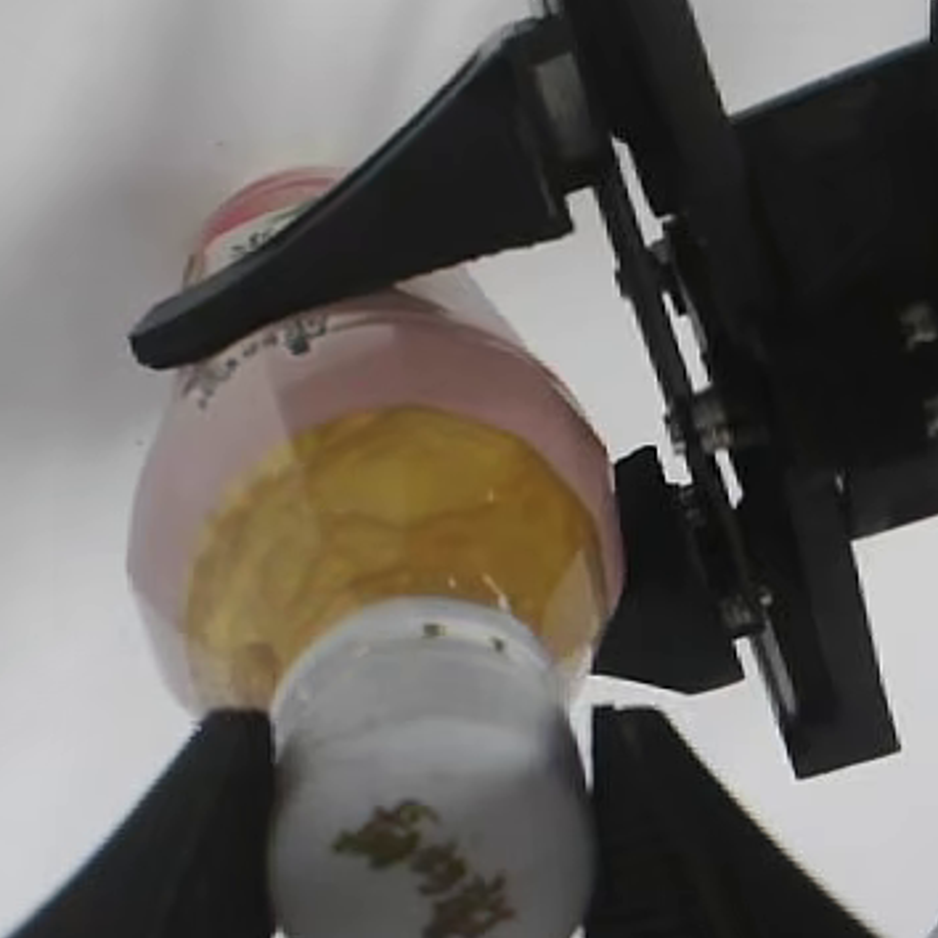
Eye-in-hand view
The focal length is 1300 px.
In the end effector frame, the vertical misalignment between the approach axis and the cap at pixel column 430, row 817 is 0.009 metres up.
